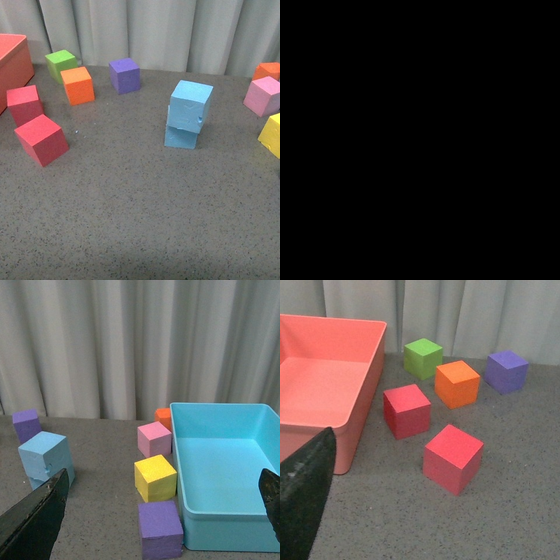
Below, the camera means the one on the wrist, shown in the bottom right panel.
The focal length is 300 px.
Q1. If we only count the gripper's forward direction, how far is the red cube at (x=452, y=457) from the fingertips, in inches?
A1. 8.3

